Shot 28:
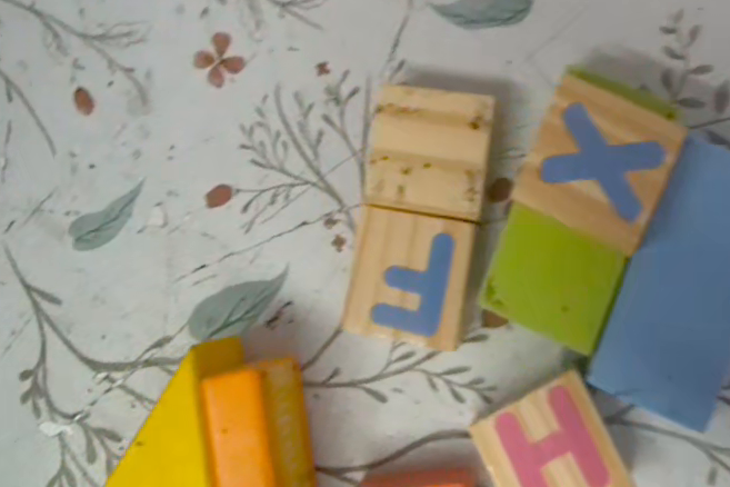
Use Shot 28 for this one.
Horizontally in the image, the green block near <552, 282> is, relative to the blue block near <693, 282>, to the left.
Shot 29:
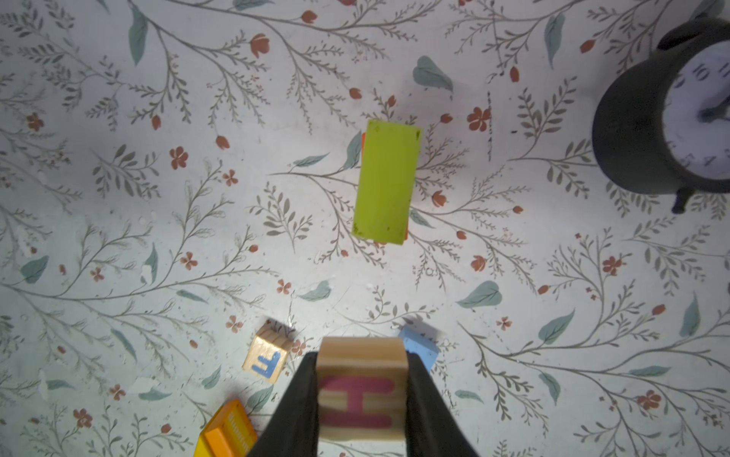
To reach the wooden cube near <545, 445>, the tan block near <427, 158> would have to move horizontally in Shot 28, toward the right.
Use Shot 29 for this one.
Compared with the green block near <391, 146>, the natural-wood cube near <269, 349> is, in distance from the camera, farther.
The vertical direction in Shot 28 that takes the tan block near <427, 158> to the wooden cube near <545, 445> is down.
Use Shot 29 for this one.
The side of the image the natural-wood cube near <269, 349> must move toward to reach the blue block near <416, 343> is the right.
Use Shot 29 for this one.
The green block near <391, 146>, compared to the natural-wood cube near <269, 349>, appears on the right side in the image.
